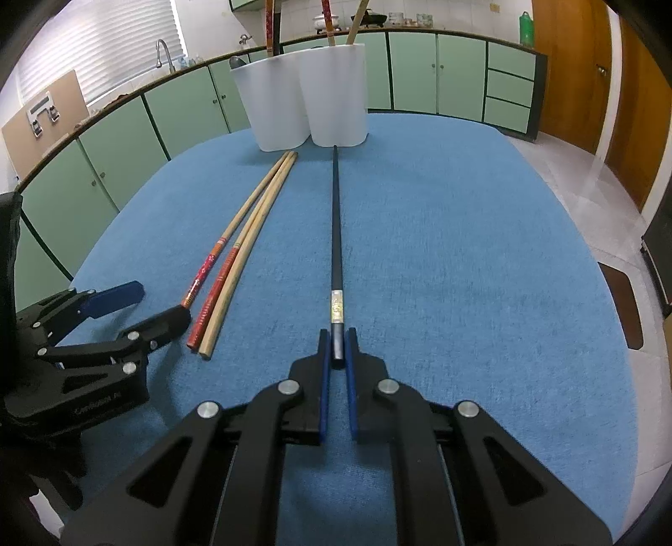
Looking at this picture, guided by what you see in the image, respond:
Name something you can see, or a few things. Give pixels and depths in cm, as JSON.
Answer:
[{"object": "black chopstick", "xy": [336, 219], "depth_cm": 18.3}]

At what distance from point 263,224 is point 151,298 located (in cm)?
11.1

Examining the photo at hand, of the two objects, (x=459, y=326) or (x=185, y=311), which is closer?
(x=459, y=326)

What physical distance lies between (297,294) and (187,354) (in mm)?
78

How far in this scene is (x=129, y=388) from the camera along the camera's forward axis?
0.07 m

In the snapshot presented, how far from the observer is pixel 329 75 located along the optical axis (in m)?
0.20

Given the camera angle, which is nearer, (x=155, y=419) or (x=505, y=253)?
(x=155, y=419)

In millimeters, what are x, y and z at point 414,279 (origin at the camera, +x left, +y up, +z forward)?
(-45, -3, 145)

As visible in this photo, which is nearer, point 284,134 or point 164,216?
point 164,216

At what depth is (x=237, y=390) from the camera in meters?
0.12

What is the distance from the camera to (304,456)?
93mm

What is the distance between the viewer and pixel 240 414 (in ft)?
0.22

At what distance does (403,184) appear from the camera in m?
0.21

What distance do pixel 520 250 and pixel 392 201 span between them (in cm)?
10.5

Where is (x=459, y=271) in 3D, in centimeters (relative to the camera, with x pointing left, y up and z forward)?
(-7.4, 0.2, 14.4)

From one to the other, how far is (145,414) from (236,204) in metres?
0.19

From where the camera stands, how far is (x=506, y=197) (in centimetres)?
18.6

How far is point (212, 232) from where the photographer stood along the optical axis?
0.20 m
